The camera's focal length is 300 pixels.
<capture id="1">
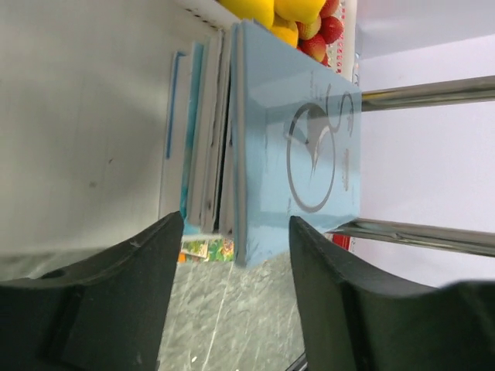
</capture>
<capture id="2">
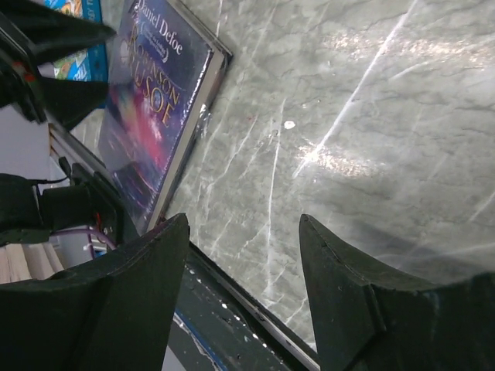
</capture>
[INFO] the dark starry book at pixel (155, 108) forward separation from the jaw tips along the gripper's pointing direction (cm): 13.9
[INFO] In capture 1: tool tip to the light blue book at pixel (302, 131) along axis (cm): 10.2
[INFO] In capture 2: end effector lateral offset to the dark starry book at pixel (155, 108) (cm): 8.2 left
